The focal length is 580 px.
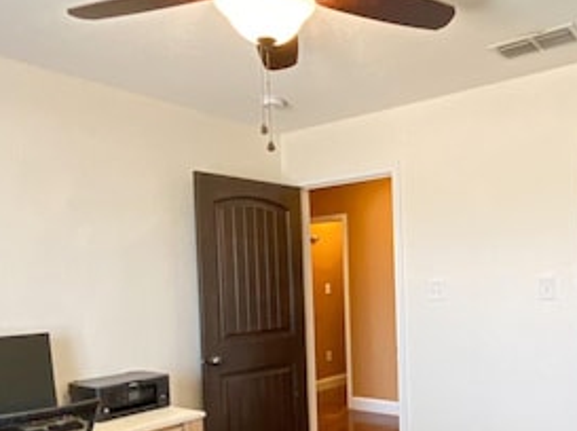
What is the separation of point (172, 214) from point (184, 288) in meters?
0.43

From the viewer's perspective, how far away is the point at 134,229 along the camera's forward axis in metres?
3.38

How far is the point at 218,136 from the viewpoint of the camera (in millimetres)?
3837

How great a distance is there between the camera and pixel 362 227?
6112mm

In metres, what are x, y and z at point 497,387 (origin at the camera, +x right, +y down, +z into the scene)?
(1.15, 0.94, 2.92)

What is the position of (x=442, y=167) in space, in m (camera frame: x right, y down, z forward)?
(0.90, -0.27, 3.26)

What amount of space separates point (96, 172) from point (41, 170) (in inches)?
10.4

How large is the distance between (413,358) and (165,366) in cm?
143

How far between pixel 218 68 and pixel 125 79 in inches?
20.5

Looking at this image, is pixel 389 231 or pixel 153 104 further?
pixel 389 231

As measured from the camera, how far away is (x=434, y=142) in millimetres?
3311

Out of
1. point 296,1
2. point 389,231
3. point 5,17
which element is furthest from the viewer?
point 389,231

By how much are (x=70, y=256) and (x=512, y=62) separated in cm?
238

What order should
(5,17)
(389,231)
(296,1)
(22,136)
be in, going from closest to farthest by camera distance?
1. (296,1)
2. (5,17)
3. (22,136)
4. (389,231)

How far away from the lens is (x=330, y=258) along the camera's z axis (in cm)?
634

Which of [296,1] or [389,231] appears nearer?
[296,1]

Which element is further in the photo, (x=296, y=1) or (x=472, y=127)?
(x=472, y=127)

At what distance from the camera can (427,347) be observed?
326 centimetres

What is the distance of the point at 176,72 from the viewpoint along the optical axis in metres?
3.10

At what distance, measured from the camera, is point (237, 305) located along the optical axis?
11.8 ft

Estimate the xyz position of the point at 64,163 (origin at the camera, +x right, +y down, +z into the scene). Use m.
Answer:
(-1.05, -0.22, 3.17)

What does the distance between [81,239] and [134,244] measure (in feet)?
0.93

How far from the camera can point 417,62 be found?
281 centimetres
